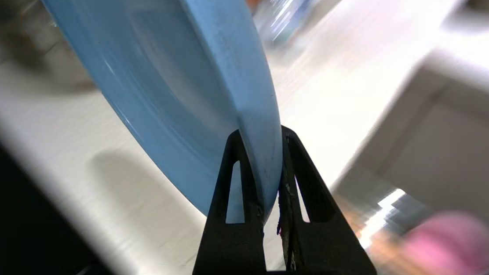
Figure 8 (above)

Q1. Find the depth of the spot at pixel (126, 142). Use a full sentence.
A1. The camera sees the spot at pixel (126, 142) at a depth of 38.7cm.

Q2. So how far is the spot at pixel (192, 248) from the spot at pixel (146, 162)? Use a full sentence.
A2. Between the spot at pixel (192, 248) and the spot at pixel (146, 162), the distance is 13.1cm.

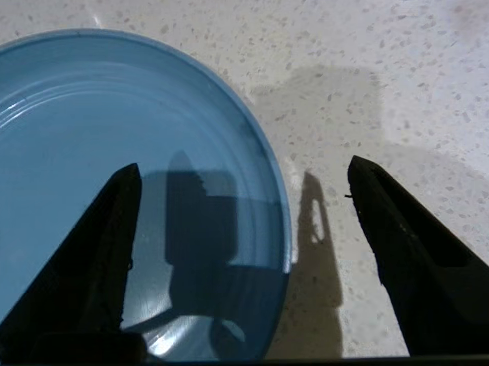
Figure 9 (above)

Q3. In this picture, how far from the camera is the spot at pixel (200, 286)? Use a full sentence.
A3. The spot at pixel (200, 286) appears at a camera distance of 17.0cm.

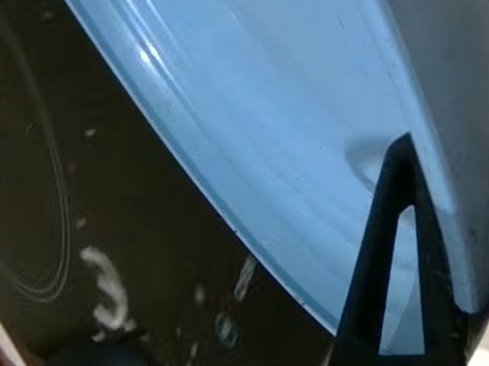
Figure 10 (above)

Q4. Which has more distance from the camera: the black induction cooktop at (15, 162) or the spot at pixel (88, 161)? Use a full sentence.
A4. Of the spot at pixel (88, 161) and the black induction cooktop at (15, 162), the more distant from the viewpoint is the black induction cooktop at (15, 162).

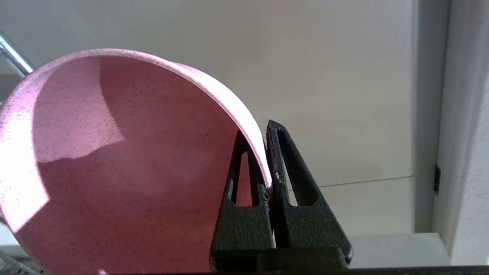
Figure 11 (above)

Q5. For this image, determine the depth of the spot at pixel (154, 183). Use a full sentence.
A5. The distance from the camera to the spot at pixel (154, 183) is 17.9cm.

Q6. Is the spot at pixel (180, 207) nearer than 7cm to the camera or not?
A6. no

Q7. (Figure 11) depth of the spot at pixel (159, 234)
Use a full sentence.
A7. Seen from the camera, the spot at pixel (159, 234) lies at a depth of 17.4cm.

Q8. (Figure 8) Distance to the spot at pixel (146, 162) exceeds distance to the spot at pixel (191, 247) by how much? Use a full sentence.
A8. Along the viewing axis, the spot at pixel (146, 162) lies beyond the spot at pixel (191, 247) by 6.9cm.

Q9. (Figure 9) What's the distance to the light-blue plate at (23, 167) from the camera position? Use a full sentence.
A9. From the lens, the light-blue plate at (23, 167) is about 18.0cm away.

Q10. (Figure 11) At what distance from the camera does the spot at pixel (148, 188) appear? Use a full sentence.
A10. Relative to the camera, the spot at pixel (148, 188) sits at a depth of 17.9cm.

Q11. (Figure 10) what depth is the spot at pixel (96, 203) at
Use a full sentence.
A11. The spot at pixel (96, 203) has a depth from the camera of 38.6cm.

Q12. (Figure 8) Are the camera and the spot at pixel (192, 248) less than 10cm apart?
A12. no

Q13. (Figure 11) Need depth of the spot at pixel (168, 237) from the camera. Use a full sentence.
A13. From where the picture was taken, the spot at pixel (168, 237) is about 17.4cm away.

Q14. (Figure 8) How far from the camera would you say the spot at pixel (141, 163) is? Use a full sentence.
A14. Relative to the camera, the spot at pixel (141, 163) sits at a depth of 36.5cm.

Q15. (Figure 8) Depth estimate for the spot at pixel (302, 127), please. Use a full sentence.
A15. From the look of it, the spot at pixel (302, 127) is 37.4cm from the camera.

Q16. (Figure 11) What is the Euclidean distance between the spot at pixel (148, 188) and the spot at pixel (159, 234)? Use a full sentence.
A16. Measured point to point, the spot at pixel (148, 188) and the spot at pixel (159, 234) are 3.4cm apart.

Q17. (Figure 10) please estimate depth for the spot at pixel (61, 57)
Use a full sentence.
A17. The distance from the camera to the spot at pixel (61, 57) is 37.5cm.

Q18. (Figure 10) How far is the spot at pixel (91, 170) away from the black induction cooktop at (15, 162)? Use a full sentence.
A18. The spot at pixel (91, 170) and the black induction cooktop at (15, 162) sit about 11.6cm from each other.

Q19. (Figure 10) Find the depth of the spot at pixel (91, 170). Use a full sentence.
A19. Looking through the camera, the spot at pixel (91, 170) is about 37.9cm away.

